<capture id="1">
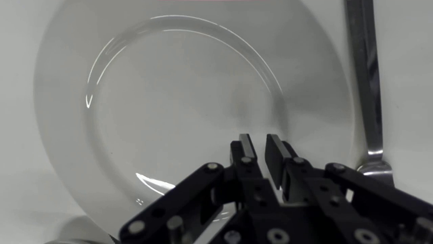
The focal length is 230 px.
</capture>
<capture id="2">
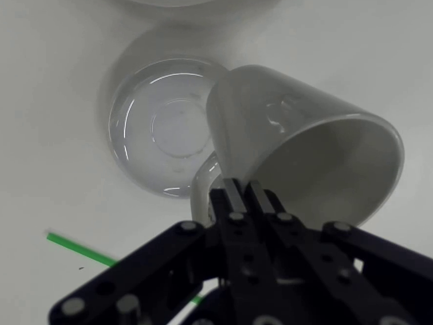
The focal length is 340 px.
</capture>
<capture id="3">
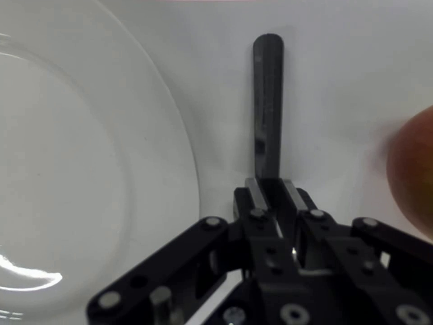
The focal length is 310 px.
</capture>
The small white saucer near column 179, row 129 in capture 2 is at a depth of thirty-four centimetres.
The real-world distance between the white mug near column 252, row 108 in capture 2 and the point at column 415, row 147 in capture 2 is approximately twenty-four centimetres.
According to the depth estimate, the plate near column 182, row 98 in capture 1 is twenty centimetres from the camera.
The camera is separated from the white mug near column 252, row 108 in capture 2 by nineteen centimetres.
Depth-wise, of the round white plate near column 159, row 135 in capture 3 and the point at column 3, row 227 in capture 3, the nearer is the round white plate near column 159, row 135 in capture 3.
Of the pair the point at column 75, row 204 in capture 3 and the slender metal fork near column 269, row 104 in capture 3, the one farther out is the point at column 75, row 204 in capture 3.
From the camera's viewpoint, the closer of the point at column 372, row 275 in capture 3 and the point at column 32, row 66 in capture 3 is the point at column 372, row 275 in capture 3.
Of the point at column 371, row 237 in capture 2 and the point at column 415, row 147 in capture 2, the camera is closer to the point at column 371, row 237 in capture 2.
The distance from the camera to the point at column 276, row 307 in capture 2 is eight centimetres.
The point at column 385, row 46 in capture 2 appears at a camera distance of thirty-two centimetres.
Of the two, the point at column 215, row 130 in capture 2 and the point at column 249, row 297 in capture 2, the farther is the point at column 215, row 130 in capture 2.
